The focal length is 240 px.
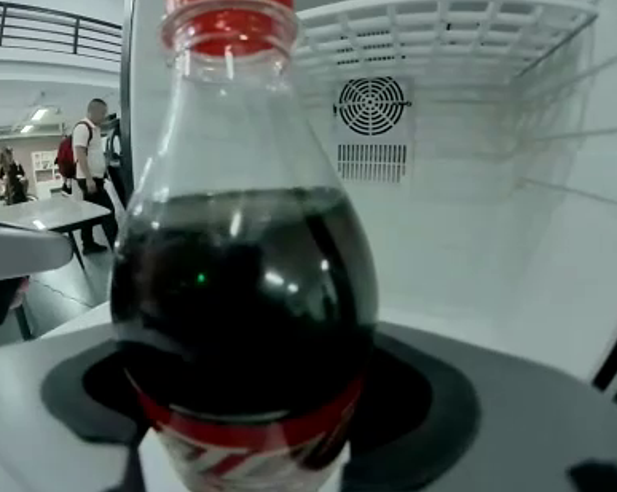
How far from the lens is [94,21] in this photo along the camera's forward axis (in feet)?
6.395

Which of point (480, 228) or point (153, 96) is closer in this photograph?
point (153, 96)

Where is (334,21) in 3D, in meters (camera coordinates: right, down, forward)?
(0.026, -0.155, 0.128)

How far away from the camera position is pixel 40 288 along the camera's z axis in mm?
1337

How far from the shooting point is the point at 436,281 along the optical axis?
31.8cm

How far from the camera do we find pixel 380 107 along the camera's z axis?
10.54 inches

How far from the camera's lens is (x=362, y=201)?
1.068 feet

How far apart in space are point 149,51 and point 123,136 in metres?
0.090

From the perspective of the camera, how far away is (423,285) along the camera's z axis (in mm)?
326

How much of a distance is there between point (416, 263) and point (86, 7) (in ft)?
18.346

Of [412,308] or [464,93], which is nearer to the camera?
[464,93]

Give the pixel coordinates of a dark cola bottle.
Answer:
(241,258)

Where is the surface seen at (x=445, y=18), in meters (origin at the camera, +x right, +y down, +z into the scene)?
(0.104, -0.147, 0.115)

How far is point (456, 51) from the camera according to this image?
0.164 metres

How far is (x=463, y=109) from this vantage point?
0.793 ft

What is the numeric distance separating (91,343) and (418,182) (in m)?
0.336

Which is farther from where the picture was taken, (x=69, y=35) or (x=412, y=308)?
(x=69, y=35)

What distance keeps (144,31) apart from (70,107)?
5667 millimetres
